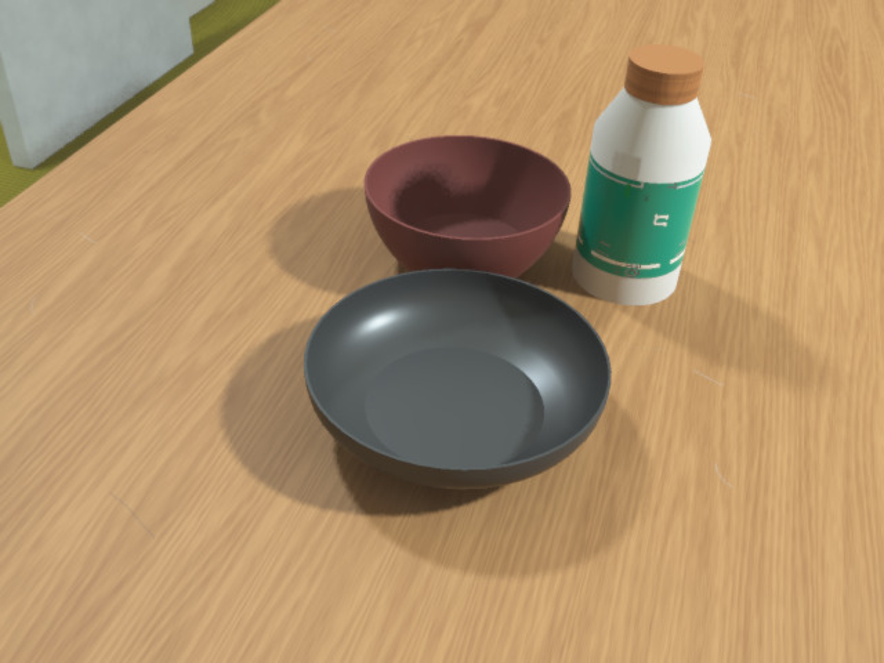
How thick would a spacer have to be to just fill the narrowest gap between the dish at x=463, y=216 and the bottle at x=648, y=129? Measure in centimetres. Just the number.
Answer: 0.5
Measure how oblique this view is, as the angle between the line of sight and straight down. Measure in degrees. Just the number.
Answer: 51
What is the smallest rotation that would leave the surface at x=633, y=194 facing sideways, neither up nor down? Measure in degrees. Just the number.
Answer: 0
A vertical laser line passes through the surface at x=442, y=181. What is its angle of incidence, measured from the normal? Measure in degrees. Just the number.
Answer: 64
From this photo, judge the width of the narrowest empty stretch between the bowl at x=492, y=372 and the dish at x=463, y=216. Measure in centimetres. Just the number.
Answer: 0.6
